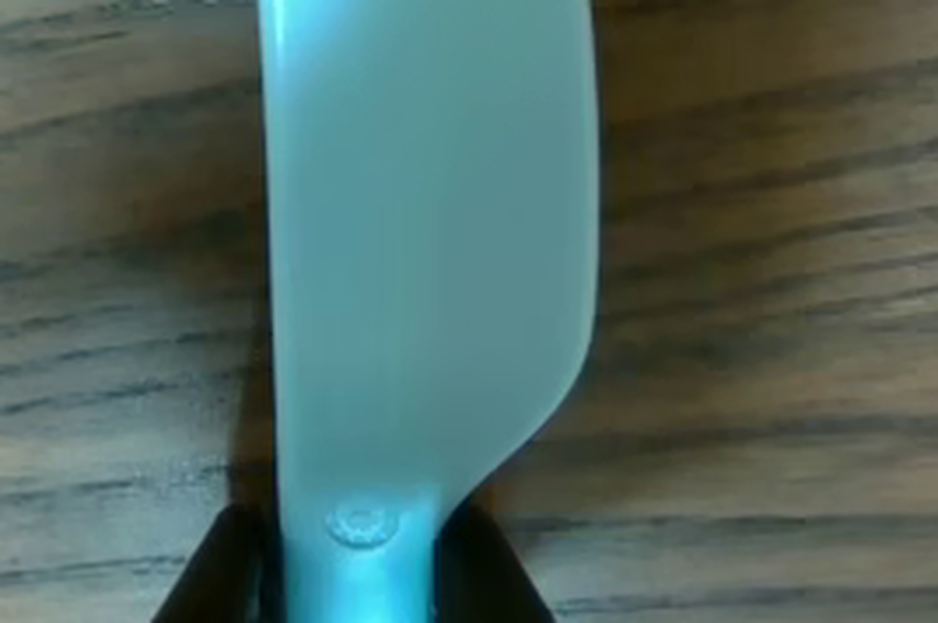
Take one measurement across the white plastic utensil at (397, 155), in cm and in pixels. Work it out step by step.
True size: about 2.2 cm
Edges: (270, 163), (595, 145)
Apparent size = sqrt((595 - 270)^2 + (163 - 145)^2) = 325 px
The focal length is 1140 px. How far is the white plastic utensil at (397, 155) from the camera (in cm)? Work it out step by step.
Distance = focal length * true size / apparent size = 1140 * 2.2 / 325 = 7.7 cm
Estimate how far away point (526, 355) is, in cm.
8.2
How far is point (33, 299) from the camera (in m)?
0.09
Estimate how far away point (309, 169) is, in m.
0.08
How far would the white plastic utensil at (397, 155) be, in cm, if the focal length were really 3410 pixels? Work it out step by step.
Distance = focal length * true size / apparent size = 3410 * 2.2 / 325 = 23.1 cm
